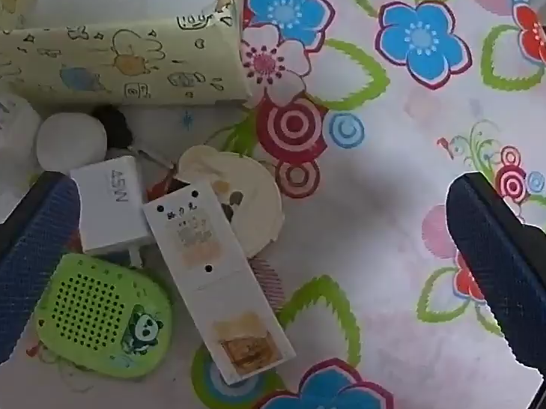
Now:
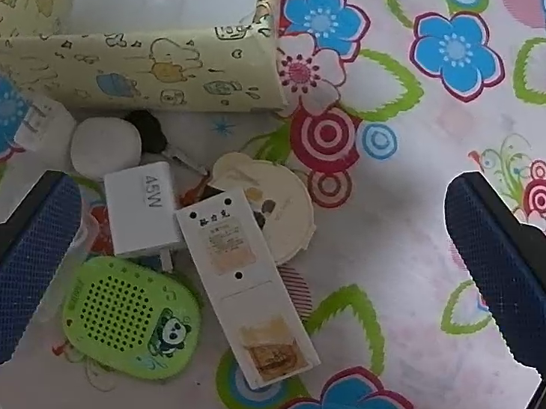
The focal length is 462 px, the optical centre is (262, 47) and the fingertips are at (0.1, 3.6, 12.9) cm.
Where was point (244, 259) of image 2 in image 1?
[213, 252]
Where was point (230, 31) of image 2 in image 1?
[192, 21]
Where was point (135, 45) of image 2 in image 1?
[97, 37]
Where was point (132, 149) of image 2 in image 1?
[98, 144]
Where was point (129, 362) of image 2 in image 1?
[103, 361]
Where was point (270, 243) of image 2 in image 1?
[239, 235]
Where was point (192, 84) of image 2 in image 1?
[155, 76]
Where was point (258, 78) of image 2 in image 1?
[222, 68]
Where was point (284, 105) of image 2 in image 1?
[249, 96]
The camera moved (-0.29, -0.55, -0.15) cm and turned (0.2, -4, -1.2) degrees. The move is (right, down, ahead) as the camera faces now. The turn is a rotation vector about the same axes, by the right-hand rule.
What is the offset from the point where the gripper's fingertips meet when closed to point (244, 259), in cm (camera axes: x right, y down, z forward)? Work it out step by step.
Same point in image 1: (213, 252)
Lens distortion: too large to triangulate
Estimated depth ≈ 24.7 cm
Right of the camera ≈ -1.1 cm
Down from the camera ≈ 12.3 cm
Offset = (right, down, depth) - fingertips = (-1.1, 12.3, 24.7) - (0.1, 3.6, 12.9) = (-1.2, 8.7, 11.8) cm
Between the fingers? no
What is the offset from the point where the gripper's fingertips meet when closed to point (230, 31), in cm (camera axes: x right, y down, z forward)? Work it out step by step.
Same point in image 1: (192, 21)
Lens distortion: small
With the camera's turn undone = (192, 21) rotated by (-0.2, 4, 1.2) degrees = (225, 22)
Parallax in y = 22 - 31 = -9 px, too small to triangulate
Estimated depth ≈ 25.0 cm
Right of the camera = (x - centre x) * depth / focal length = (230 - 262) * 25.0 / 462 = -1.7 cm
Down from the camera = (y - centre y) * depth / focal length = (31 - 47) * 25.0 / 462 = -0.9 cm
Offset = (right, down, depth) - fingertips = (-1.7, -0.9, 25.0) - (0.1, 3.6, 12.9) = (-1.8, -4.5, 12.1) cm
Between the fingers? no
